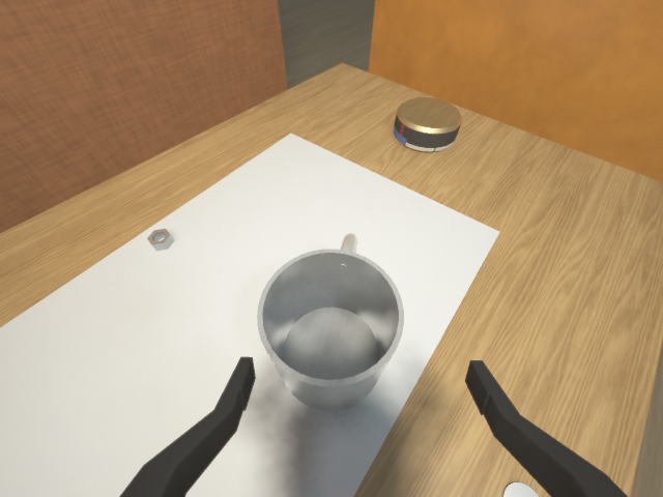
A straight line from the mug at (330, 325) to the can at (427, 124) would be 11 in long.
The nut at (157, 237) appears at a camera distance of 12 in.
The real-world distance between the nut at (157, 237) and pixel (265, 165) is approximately 6 in.
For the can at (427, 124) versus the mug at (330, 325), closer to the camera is the mug.
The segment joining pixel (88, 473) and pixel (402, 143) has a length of 17 in.
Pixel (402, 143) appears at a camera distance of 15 in.
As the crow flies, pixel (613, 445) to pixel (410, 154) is 13 in.
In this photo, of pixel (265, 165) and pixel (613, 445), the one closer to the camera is pixel (613, 445).
